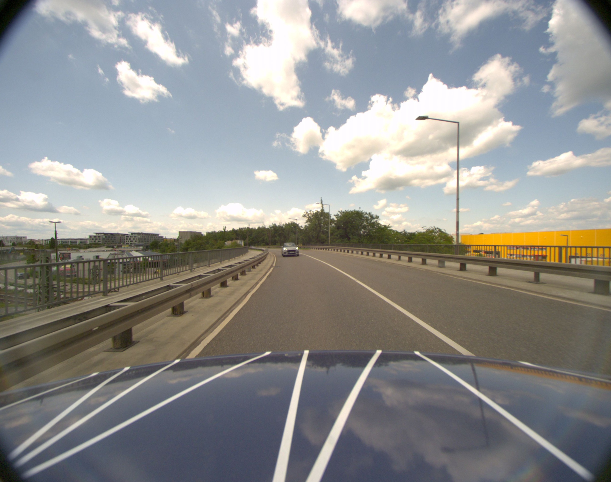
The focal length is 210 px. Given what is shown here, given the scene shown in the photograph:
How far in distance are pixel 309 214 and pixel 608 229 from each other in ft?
311

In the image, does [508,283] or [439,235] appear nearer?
[508,283]

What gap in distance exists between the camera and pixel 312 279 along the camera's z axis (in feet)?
31.3

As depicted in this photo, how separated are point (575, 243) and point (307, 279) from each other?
116127 millimetres

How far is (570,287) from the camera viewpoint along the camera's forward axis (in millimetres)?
6122

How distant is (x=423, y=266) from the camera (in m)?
11.3

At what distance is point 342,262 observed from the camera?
16.5 m

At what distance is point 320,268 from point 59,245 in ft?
117

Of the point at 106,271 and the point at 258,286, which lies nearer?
the point at 106,271

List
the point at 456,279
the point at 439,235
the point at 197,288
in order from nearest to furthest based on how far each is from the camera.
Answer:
the point at 197,288 < the point at 456,279 < the point at 439,235

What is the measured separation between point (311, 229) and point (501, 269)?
44.2 metres

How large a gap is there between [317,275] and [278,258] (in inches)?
516

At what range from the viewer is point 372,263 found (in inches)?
592

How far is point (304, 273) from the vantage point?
11194 mm

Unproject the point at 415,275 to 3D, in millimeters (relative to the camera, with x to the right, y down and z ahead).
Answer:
(4891, 1438, 9652)

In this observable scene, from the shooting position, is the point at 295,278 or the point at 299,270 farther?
the point at 299,270

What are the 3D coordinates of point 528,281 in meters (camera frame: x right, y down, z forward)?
(7.43, 1.27, 7.20)

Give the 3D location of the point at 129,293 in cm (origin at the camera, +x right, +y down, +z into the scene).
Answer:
(-545, 156, 661)

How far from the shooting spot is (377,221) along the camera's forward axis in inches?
1663

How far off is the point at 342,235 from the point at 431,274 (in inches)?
1295

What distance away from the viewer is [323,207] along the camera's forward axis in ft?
159

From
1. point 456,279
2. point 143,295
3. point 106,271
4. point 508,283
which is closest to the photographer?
point 106,271

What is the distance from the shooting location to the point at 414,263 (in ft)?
44.7
